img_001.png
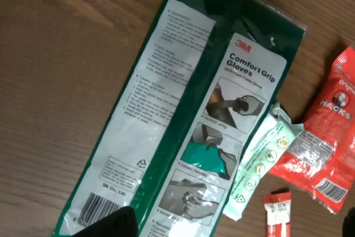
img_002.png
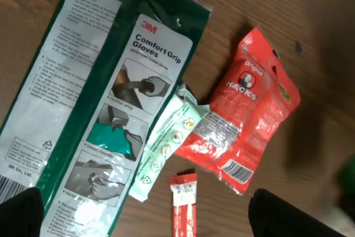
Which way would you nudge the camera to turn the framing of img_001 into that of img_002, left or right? Right
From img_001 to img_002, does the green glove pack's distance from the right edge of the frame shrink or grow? Grow
